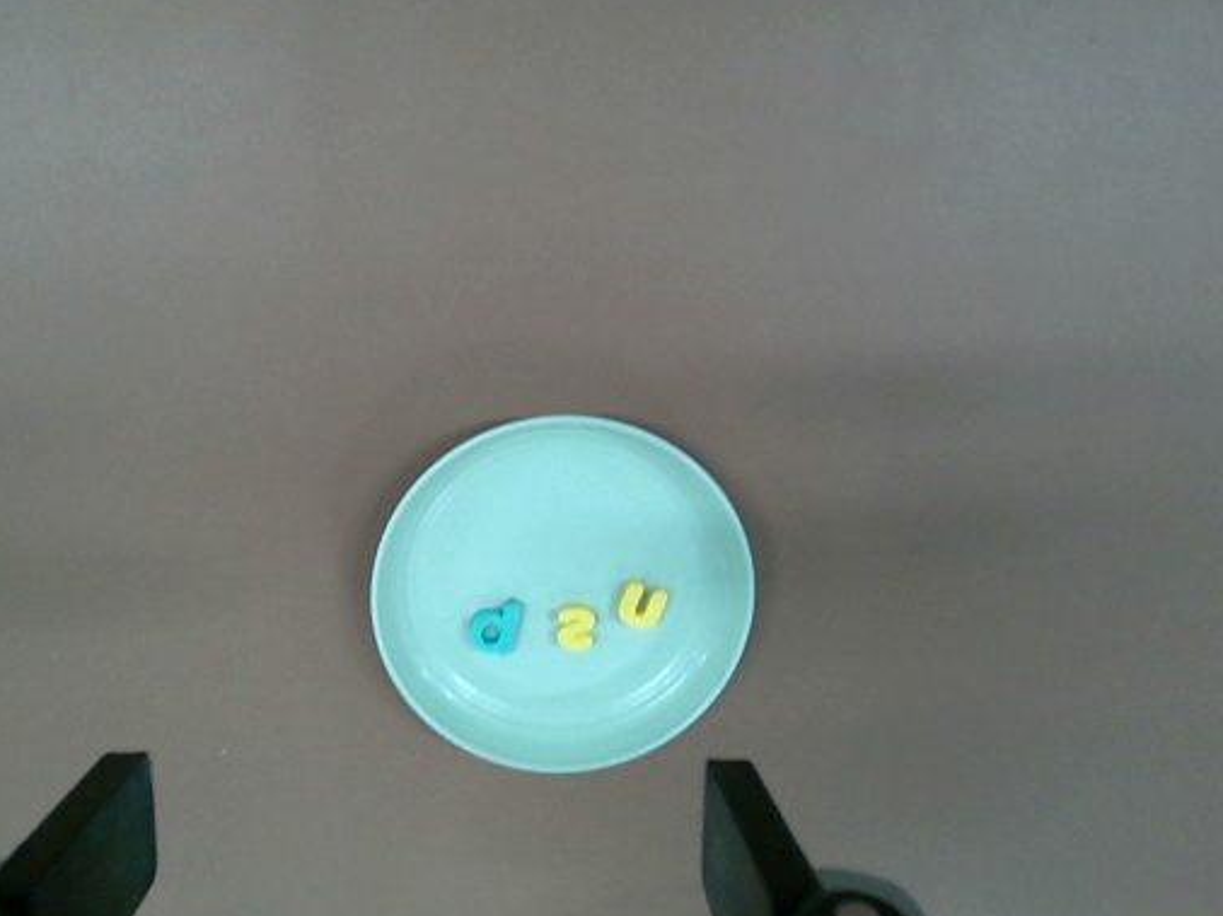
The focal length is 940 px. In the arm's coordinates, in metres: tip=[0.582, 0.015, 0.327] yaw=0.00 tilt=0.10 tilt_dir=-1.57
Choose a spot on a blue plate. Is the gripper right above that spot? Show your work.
Blue plate: pixel (532, 554)
Where the gripper would land: (471, 420)
Error right in the image: about 0.031 m
Error up in the image: about -0.073 m
Image right, in the arm's axes = (cos(yaw), sin(yaw)) = (cos(0.00), sin(0.00)) = (1.000, 0.000)
Image up, in the arm's axes = (-sin(yaw), cos(yaw)) = (0.000, 1.000)
Move = error right * image right + error up * image up = 0.031 * (1.000, 0.000) + (-0.073) * (0.000, 1.000) = (0.031, -0.073) m
Goal = tip + move = (0.582, 0.015) + (0.031, -0.073) = (0.613, -0.058) m
Length of the move = sqrt(0.031^2 + (-0.073)^2) = 0.079 m
Lined up (within 0.02 m)? 0.079 >= 0.02, so no
